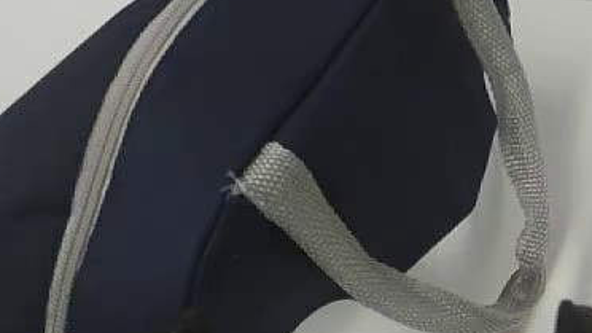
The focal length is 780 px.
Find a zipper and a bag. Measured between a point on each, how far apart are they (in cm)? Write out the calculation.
Zipper: pixel (147, 53), depth ≈ 24.8 cm
Bag: pixel (260, 148), depth ≈ 21.6 cm
Gap across the image ≈ 5.2 cm
Depth gap = 24.8 - 21.6 = 3.2 cm
Straight-line distance = √(gap across the image² + depth gap²) = √(5.2² + 3.2²) = 6.1 cm
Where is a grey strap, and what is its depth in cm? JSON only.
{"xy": [277, 182], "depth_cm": 21.3}
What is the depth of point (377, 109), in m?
0.25
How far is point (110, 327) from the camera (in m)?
0.22
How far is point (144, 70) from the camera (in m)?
0.24
